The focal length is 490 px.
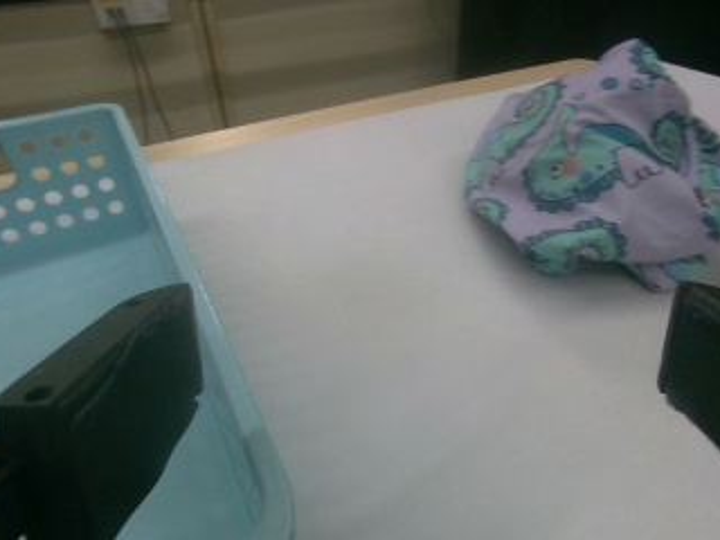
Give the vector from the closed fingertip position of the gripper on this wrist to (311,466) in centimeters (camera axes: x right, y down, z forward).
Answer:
(-3.3, 7.2, 8.4)

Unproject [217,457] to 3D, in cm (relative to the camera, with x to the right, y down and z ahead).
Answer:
(-5.7, 7.5, 19.8)

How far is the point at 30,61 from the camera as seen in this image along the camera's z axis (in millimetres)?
1200

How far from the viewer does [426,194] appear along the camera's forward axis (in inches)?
14.39

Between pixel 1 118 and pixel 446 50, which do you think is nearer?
pixel 1 118

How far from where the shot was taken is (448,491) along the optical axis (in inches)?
7.35

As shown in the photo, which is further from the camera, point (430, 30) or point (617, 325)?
point (430, 30)

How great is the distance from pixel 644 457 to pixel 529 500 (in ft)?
0.177

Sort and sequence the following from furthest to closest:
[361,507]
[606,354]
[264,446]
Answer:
[606,354], [361,507], [264,446]

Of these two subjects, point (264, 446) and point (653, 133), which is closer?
point (264, 446)

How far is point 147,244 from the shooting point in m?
0.317

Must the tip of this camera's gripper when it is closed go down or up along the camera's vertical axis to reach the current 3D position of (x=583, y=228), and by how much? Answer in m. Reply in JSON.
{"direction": "up", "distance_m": 0.029}

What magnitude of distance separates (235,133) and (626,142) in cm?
38.4

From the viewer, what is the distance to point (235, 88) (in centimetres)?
149.6

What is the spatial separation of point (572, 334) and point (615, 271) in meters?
0.066

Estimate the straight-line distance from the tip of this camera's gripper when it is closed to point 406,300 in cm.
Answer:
16.1

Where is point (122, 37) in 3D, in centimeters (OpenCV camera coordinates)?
(-61.1, -60.1, 127.6)

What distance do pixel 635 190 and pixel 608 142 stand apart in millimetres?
29

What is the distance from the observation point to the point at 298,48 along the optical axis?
1.528 m

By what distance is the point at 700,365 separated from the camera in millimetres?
78

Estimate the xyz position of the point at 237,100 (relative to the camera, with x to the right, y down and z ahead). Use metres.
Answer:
(-0.376, -0.524, 1.518)

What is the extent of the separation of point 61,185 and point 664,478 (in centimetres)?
34.3

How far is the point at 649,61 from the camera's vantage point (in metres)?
0.262

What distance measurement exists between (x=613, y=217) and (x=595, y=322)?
56 mm

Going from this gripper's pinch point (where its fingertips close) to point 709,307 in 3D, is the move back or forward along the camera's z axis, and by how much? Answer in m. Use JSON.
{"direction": "back", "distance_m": 0.038}

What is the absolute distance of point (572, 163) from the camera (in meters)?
0.260

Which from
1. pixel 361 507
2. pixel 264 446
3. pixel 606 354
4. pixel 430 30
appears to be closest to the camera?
pixel 264 446
